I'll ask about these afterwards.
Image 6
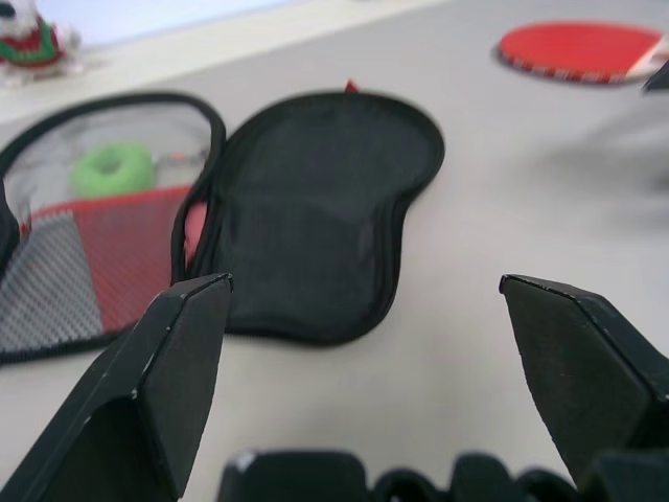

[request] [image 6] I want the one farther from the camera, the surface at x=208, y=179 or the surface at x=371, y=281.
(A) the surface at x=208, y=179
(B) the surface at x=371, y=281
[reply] (A)
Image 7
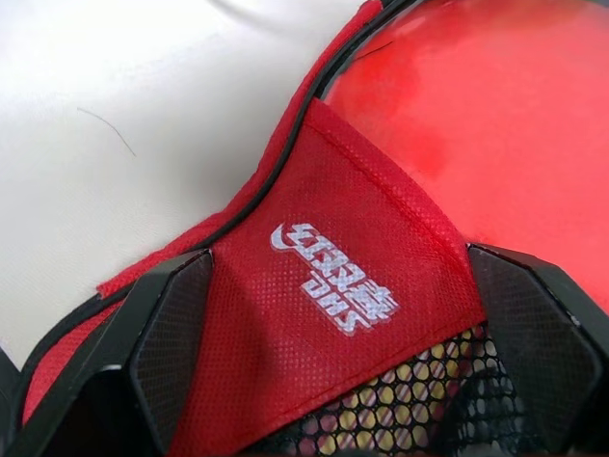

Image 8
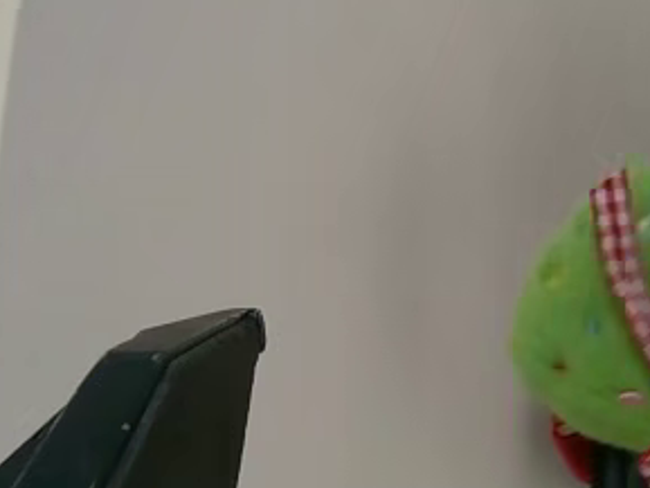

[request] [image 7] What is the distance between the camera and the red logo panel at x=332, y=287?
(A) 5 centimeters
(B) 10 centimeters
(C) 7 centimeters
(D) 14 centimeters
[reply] (B)
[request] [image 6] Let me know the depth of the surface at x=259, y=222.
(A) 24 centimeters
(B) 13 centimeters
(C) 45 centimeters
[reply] (A)
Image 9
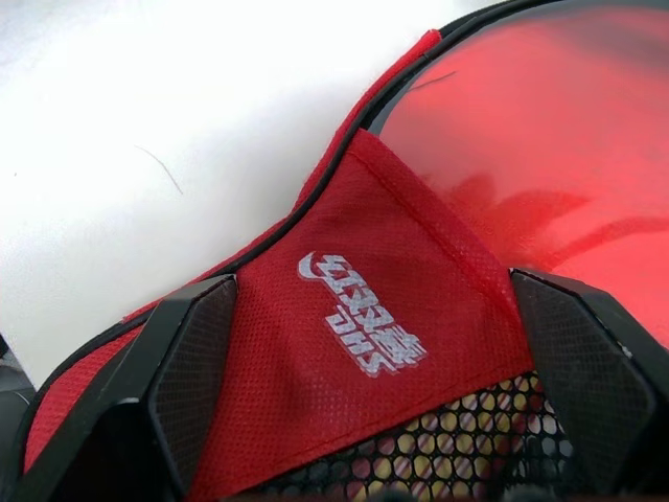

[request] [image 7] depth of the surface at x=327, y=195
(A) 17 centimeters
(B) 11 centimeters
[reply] (B)
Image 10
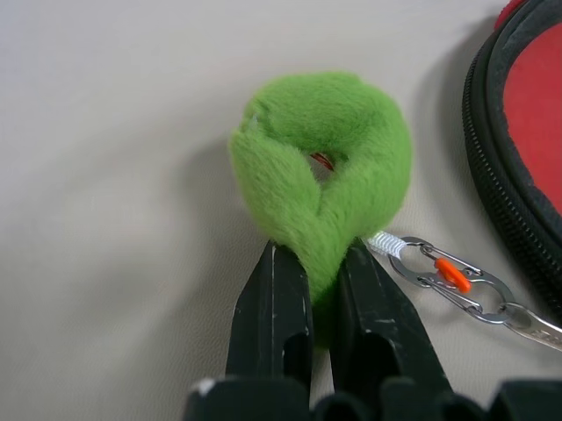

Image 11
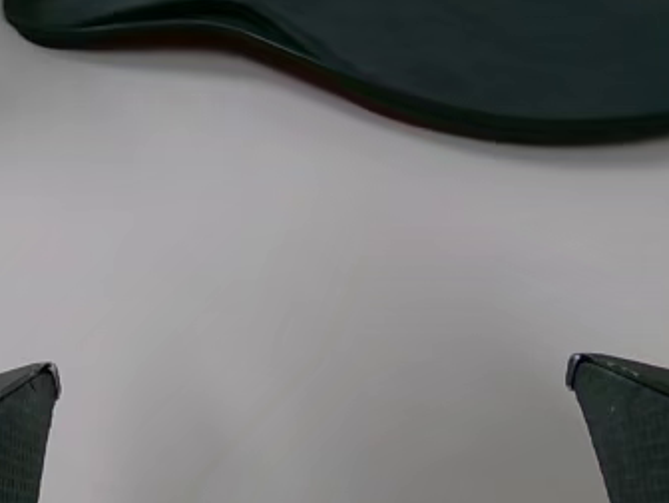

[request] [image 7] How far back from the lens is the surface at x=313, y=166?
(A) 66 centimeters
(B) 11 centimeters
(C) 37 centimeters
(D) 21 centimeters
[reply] (B)
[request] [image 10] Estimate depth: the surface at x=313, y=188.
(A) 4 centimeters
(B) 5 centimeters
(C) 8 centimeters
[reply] (C)
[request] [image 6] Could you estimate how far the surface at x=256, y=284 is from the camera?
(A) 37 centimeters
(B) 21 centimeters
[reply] (B)
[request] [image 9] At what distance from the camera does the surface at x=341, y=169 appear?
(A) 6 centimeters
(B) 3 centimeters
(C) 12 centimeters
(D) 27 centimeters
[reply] (C)
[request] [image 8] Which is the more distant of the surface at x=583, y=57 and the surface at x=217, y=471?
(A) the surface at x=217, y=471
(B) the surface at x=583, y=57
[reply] (B)
